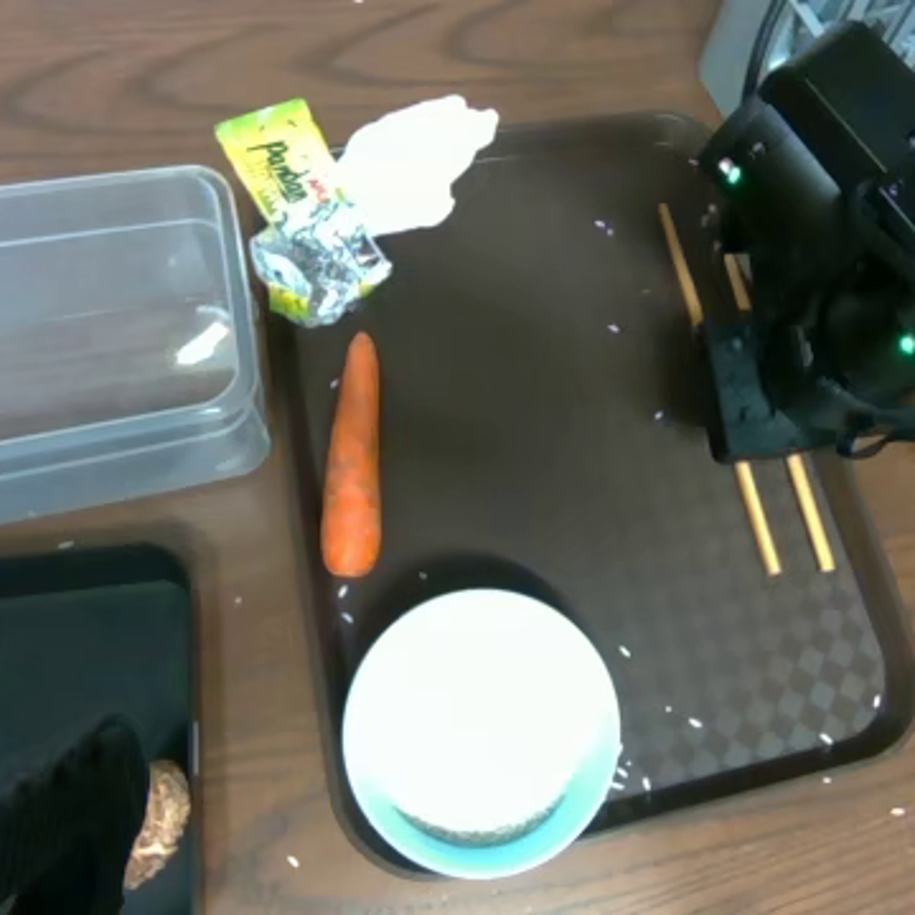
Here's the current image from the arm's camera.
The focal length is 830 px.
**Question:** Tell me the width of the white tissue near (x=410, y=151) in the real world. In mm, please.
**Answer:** 67 mm

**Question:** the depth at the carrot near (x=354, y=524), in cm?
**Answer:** 40.4 cm

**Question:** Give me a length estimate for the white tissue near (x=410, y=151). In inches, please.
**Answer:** 4.0 in

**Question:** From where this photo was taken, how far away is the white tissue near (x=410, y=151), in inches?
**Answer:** 19.3 in

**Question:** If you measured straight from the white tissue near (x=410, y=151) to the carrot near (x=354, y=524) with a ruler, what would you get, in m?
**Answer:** 0.233 m

